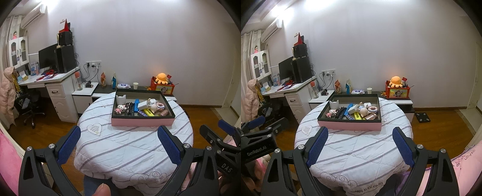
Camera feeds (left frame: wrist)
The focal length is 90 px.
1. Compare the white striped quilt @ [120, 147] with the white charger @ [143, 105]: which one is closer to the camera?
The nearer to the camera, of the white striped quilt @ [120, 147] and the white charger @ [143, 105], is the white striped quilt.
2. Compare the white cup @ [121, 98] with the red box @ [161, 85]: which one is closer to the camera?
The nearer to the camera, of the white cup @ [121, 98] and the red box @ [161, 85], is the white cup.
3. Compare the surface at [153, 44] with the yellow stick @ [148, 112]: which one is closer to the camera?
The nearer to the camera, of the surface at [153, 44] and the yellow stick @ [148, 112], is the yellow stick @ [148, 112].
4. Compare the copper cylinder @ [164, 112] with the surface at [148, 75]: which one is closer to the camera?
The nearer to the camera, of the copper cylinder @ [164, 112] and the surface at [148, 75], is the copper cylinder @ [164, 112].
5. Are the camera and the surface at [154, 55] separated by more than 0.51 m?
yes
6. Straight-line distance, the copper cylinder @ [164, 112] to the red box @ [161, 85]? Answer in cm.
Going straight from the copper cylinder @ [164, 112] to the red box @ [161, 85] covers 90.7 cm.
